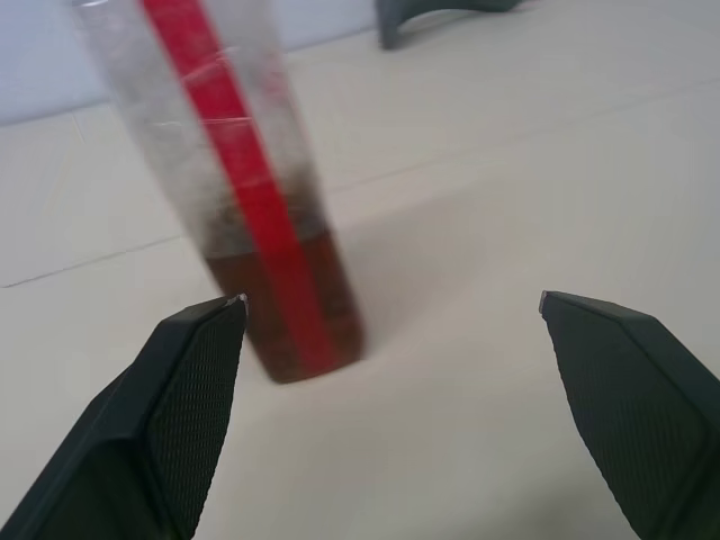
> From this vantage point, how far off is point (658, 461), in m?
0.067
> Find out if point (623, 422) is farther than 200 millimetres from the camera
nope
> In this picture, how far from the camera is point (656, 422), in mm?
67
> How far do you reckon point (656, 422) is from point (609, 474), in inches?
0.6
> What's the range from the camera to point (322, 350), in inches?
6.7
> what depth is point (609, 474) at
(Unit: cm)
7.8
